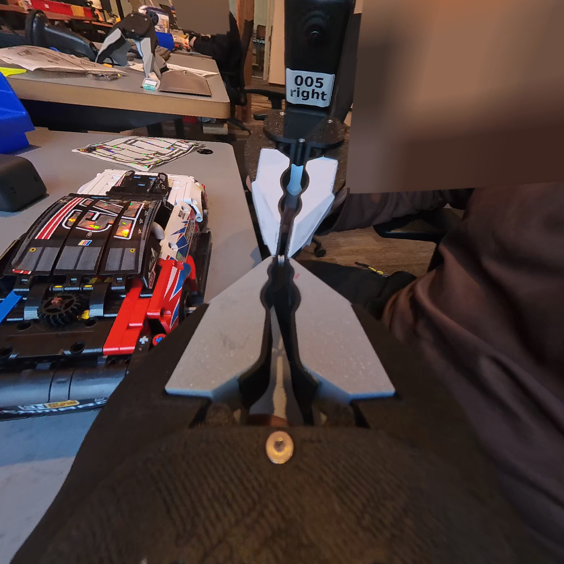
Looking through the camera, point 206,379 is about 7 cm away.
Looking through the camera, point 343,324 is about 9 cm away.
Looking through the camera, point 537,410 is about 15 cm away.
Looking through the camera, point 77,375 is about 12 cm away.
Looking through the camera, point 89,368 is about 12 cm away.
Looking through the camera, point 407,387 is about 7 cm away.
